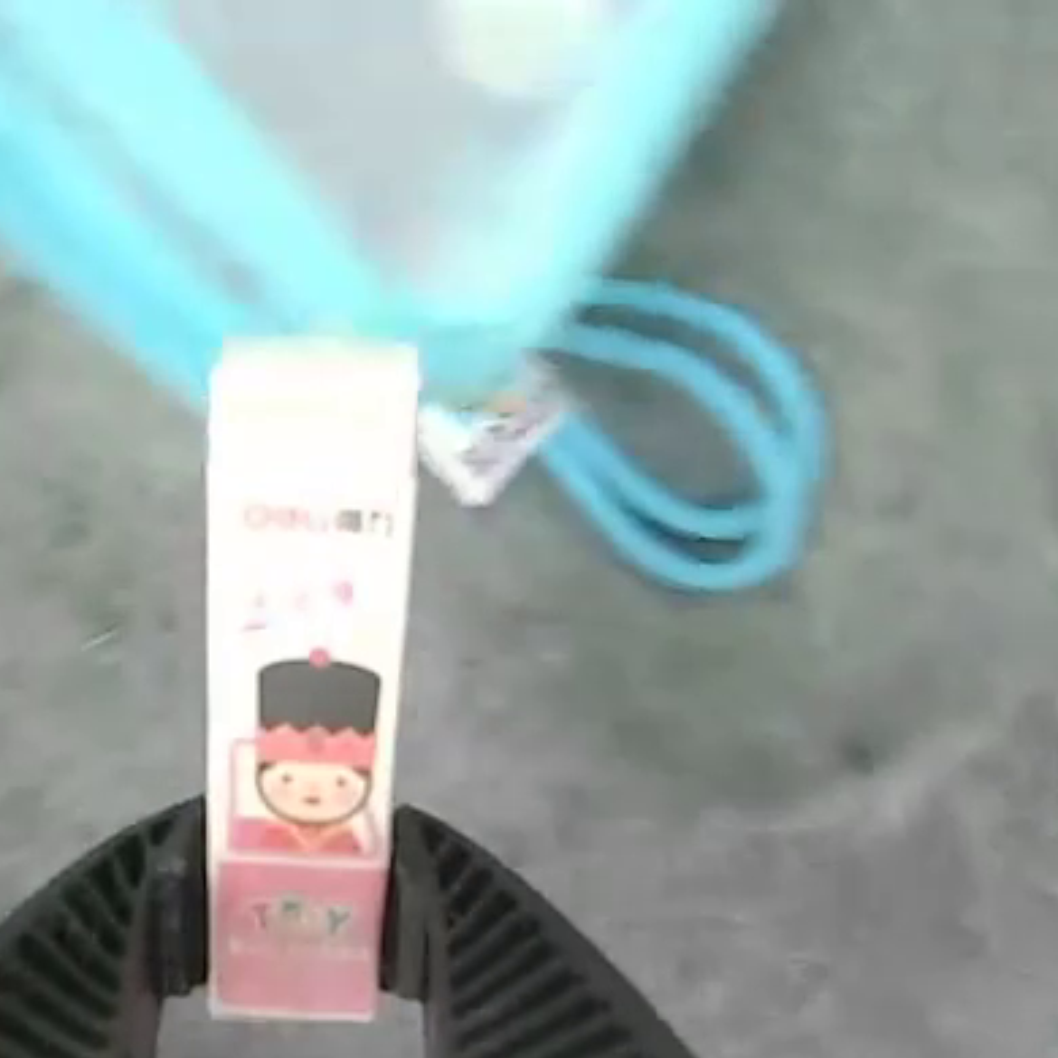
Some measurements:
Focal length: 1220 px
<question>the white-and-pink stick at <305, 625>, width
Report lengths in centimetres.</question>
<answer>1.7 cm</answer>
<question>Need depth of the white-and-pink stick at <305, 625> from the camera. Report lengths in centimetres.</question>
<answer>11.0 cm</answer>
